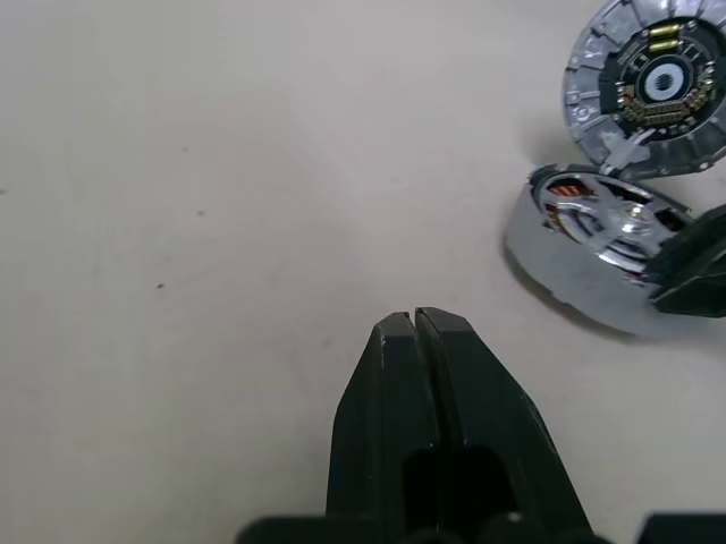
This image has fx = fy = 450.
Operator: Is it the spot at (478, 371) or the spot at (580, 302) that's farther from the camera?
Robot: the spot at (580, 302)
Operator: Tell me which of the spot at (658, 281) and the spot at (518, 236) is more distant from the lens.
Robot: the spot at (518, 236)
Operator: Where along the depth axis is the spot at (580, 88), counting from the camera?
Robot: 20.5 cm
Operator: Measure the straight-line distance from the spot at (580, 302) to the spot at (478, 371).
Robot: 11.4 cm
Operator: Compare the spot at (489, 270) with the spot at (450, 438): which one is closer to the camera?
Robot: the spot at (450, 438)
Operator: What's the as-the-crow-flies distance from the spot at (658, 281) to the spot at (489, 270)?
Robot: 5.8 cm
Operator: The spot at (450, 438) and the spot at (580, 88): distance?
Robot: 19.9 cm
